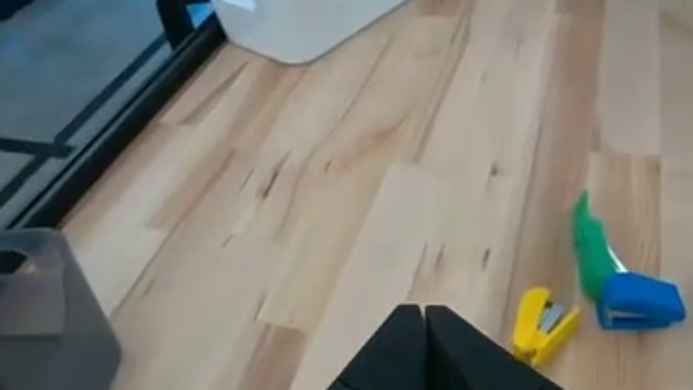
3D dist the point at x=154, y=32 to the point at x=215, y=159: 249.1 centimeters.
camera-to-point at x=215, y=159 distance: 46.9 centimeters.
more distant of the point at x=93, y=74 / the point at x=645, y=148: The point at x=93, y=74.
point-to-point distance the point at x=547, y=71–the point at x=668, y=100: 9.4 centimeters.
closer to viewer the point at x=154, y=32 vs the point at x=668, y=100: The point at x=668, y=100.
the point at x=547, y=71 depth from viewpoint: 47.8 centimeters.
